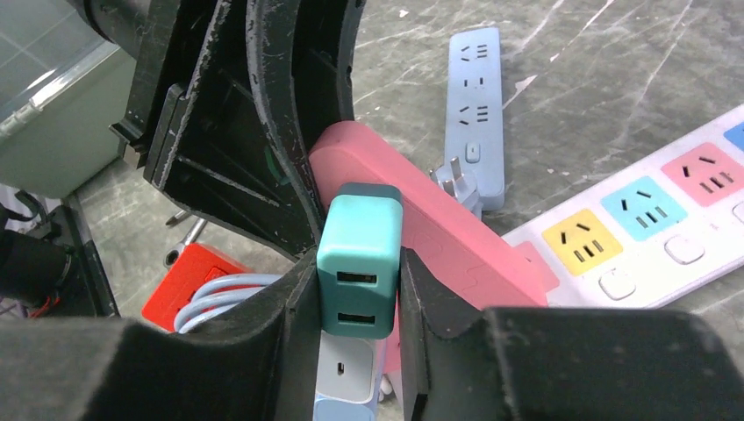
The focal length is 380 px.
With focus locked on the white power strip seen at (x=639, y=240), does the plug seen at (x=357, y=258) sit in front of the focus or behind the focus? in front of the focus
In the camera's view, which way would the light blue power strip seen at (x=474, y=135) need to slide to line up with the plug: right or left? left
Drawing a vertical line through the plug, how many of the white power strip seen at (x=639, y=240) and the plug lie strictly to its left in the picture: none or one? none
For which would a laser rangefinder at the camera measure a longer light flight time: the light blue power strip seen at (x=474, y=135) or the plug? the light blue power strip
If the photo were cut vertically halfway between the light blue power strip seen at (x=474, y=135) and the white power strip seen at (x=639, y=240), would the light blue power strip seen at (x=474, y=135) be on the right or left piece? left
